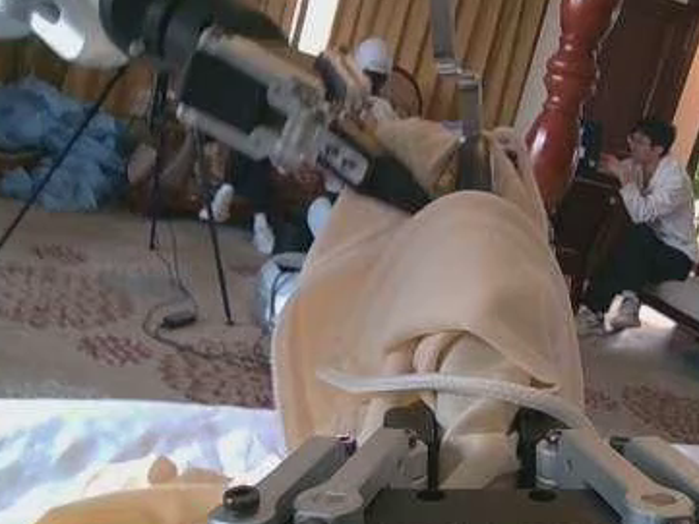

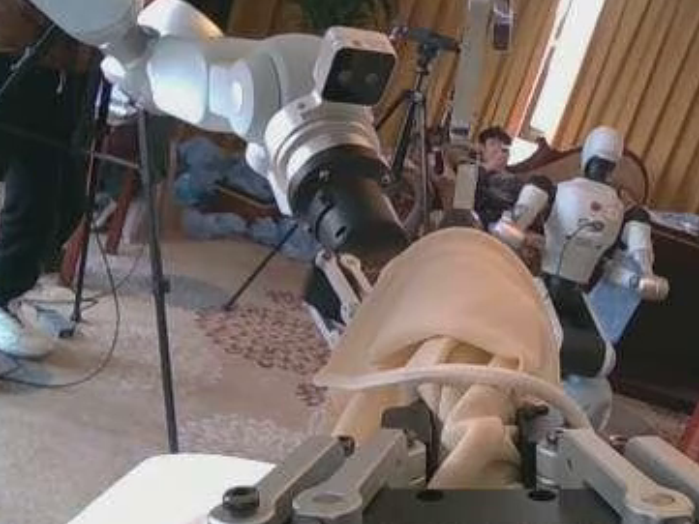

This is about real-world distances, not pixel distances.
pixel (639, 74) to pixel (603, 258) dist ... 2.80 meters
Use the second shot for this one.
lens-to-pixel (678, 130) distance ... 5.17 meters
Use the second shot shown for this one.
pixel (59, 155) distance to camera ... 1.90 meters
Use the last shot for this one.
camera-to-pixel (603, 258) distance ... 2.86 meters
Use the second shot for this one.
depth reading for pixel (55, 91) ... 1.84 meters
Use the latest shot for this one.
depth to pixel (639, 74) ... 5.11 meters
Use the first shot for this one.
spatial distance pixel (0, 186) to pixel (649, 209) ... 3.10 meters
